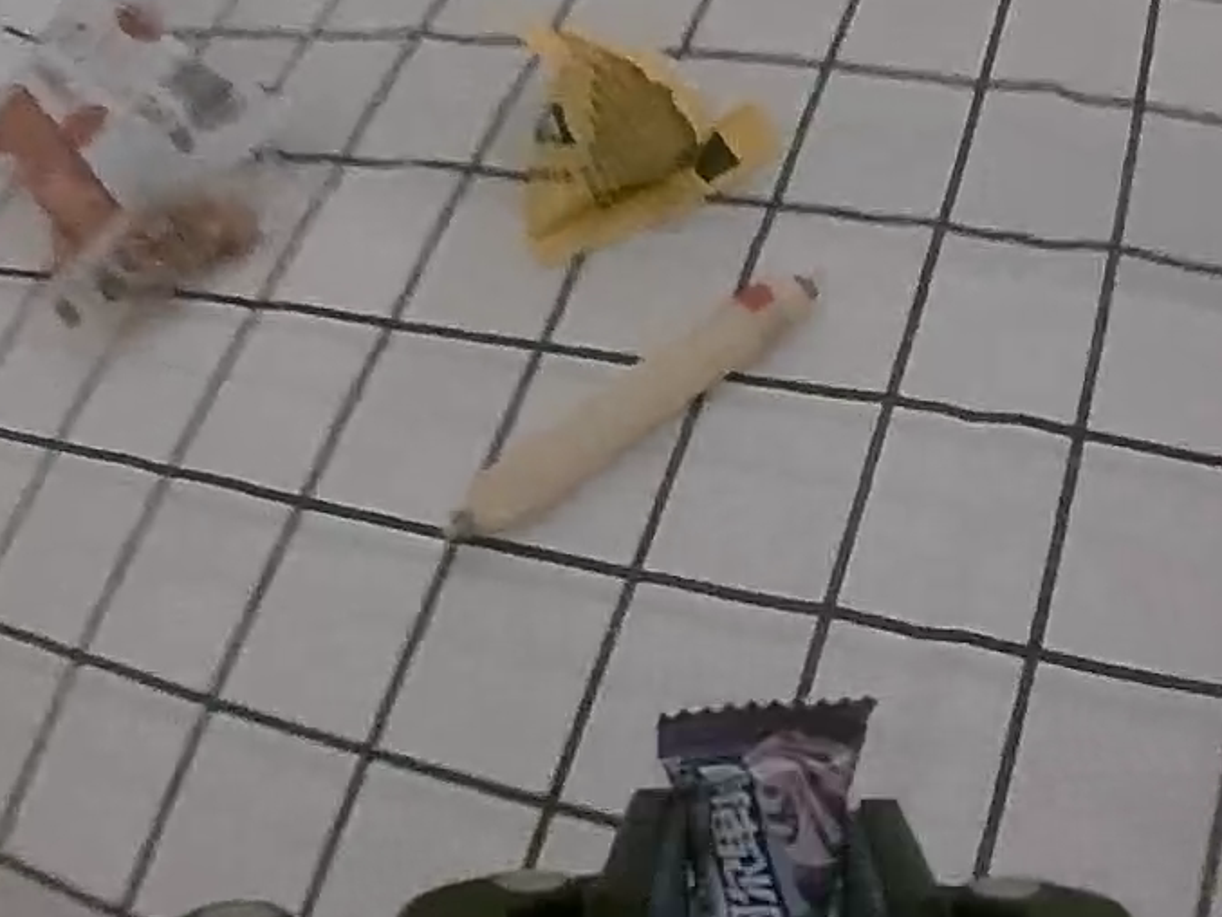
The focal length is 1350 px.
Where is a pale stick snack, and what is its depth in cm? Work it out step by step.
Location: (636, 408)
Edge pixels: (452, 537), (805, 276)
Size in pixels = √((805 − 452)² + (537 − 276)²) = 439 px
True size ≈ 8.8 cm
Distance = focal length × true size / size in pixels = 1350 × 8.8 / 439 = 27.1 cm
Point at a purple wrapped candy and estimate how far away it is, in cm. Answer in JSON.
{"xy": [762, 874], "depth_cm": 13.1}
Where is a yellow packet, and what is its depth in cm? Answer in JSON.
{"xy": [627, 147], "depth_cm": 28.3}
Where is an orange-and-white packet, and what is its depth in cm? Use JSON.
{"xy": [130, 170], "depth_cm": 30.1}
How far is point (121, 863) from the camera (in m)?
0.236
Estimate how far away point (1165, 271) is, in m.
0.273
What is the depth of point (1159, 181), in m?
0.286
